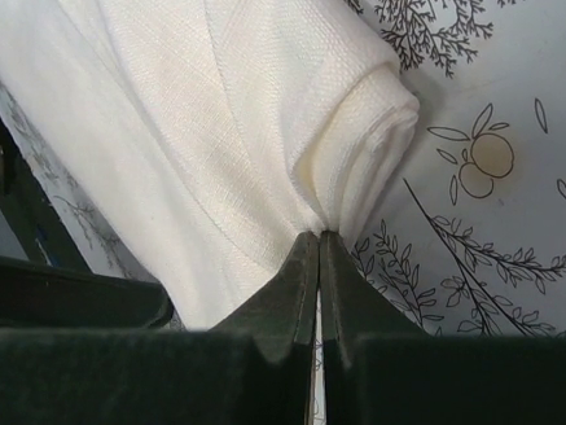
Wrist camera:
**What distance separates the cloth at x=229, y=114 from the camera (inches)? Roughly is fine.**
Approx. 6 in

**The cloth at x=229, y=114 is on the left or the right of the end effector?**
Left

